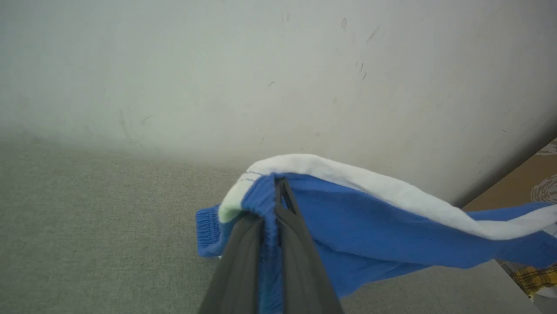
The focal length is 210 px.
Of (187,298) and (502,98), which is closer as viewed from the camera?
(187,298)

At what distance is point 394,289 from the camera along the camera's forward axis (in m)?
0.281

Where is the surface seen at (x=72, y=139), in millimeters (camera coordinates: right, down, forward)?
(-373, -21, 381)

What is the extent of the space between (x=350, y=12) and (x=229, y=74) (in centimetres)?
22.1

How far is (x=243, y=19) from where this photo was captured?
12.56 inches

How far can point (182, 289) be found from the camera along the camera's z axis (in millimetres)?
193

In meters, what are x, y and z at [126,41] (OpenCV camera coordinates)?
(-0.218, -0.160, 0.307)

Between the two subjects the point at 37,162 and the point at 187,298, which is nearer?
the point at 187,298

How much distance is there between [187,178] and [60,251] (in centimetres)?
15.6

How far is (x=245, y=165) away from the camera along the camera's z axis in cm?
50.7

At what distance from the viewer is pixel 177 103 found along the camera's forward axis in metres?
0.381

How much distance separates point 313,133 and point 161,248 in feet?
1.192

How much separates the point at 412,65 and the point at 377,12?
0.142 metres

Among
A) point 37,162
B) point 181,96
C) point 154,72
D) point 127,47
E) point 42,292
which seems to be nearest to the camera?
point 42,292

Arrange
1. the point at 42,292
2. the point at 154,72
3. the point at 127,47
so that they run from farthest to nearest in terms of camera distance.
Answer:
the point at 154,72, the point at 127,47, the point at 42,292

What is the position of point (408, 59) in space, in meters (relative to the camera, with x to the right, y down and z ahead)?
(0.258, -0.179, 0.415)

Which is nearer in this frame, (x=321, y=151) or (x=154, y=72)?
(x=154, y=72)

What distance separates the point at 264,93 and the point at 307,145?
0.171 m

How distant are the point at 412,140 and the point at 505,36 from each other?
288 mm

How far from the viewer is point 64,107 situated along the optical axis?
13.63 inches

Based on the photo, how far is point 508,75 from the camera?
0.497m

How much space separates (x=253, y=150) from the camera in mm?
484

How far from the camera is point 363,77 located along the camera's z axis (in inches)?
16.63
